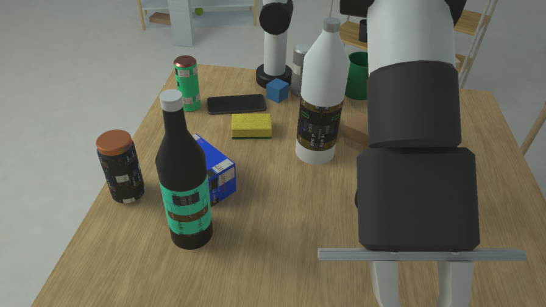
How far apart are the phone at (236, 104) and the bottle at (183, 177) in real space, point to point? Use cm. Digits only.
47.3

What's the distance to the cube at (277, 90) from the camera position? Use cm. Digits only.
105.4

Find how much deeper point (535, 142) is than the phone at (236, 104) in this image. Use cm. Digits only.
101.1

